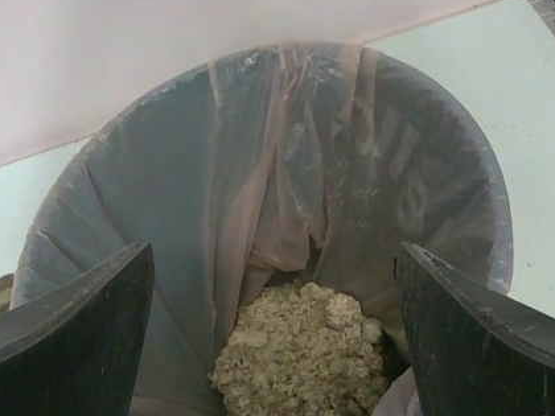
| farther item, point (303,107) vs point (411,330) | point (303,107) |
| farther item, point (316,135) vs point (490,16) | point (490,16) |
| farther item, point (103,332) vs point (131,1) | point (131,1) |
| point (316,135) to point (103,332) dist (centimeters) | 22.3 |
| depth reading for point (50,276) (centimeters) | 28.5 |
